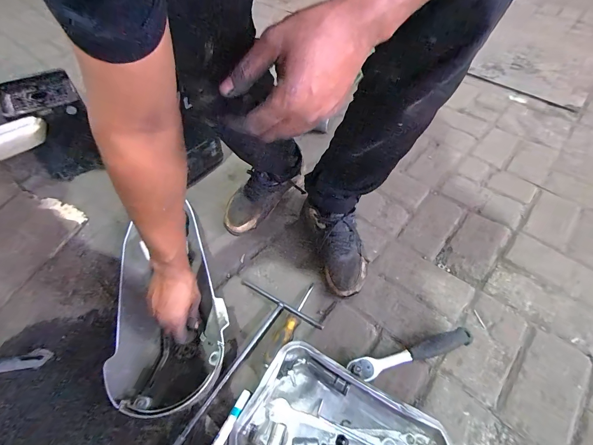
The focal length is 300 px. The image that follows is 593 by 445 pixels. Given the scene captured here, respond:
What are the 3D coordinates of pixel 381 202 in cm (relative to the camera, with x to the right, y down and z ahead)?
(22.9, -5.3, 80.1)

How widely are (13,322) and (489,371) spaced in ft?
2.95

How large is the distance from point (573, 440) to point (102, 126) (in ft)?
2.60

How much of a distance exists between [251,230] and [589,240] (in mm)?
836

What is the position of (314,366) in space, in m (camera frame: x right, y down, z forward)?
(0.033, 0.257, 0.531)

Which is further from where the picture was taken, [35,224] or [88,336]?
[35,224]

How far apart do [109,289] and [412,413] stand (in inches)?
24.43

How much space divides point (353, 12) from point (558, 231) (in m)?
0.82

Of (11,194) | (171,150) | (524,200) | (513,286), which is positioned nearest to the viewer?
(171,150)

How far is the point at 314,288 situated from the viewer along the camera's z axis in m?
0.64

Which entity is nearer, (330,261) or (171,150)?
(171,150)

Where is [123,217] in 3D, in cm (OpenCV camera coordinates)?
(-43.5, -1.3, 74.8)

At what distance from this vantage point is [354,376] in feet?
1.68

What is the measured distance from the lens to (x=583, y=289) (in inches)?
25.36

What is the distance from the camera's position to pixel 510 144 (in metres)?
0.94

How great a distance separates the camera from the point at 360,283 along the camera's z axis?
2.056ft

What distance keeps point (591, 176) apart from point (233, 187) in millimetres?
1064

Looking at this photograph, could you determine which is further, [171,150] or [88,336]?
[88,336]

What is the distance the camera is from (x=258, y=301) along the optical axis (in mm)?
627

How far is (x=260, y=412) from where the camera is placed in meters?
0.49

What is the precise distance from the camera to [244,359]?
1.785ft

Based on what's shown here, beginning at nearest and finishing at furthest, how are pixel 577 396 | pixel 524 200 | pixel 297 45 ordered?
pixel 297 45, pixel 577 396, pixel 524 200

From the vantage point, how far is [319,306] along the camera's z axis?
0.62 metres
